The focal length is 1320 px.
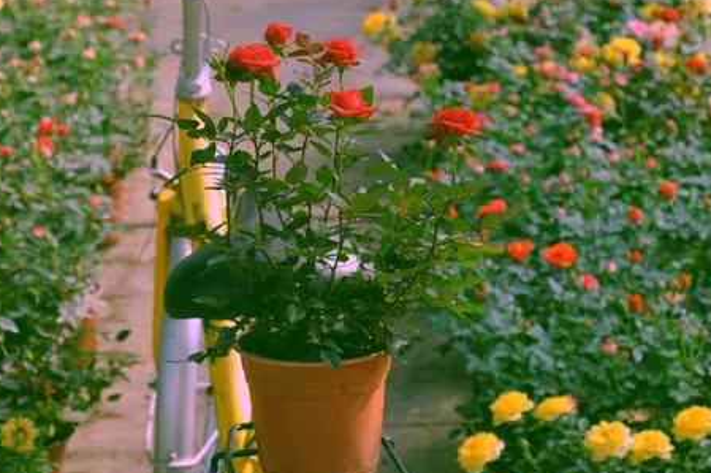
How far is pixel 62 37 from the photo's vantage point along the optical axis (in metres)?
4.49

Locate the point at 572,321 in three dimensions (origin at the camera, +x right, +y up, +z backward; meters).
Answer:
(0.47, -0.18, -2.83)

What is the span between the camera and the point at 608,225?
10.4ft

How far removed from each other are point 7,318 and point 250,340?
1.68 meters

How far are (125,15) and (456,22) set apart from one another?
73.4 inches

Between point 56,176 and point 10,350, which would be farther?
point 56,176

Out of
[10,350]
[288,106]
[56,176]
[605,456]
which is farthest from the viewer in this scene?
[56,176]

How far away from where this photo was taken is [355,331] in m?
1.35

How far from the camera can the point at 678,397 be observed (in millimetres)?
2596

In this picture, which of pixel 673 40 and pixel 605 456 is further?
pixel 673 40

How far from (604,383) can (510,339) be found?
246 mm

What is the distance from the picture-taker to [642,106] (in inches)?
158

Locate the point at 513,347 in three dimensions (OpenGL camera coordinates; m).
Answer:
(0.34, -0.24, -2.82)

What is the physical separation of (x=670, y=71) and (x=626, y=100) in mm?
163

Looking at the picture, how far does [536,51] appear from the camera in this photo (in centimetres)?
422

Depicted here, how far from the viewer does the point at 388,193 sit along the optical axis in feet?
4.28

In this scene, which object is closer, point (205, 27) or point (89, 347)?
point (205, 27)

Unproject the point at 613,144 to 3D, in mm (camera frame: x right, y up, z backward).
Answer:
(711, 253, -3639)

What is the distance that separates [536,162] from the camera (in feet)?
11.9

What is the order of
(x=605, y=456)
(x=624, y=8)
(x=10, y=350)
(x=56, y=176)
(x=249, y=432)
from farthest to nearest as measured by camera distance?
1. (x=624, y=8)
2. (x=56, y=176)
3. (x=10, y=350)
4. (x=605, y=456)
5. (x=249, y=432)

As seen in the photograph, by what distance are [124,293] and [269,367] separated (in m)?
2.70

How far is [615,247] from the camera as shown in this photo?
3.12 meters

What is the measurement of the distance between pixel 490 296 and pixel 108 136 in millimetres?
1651
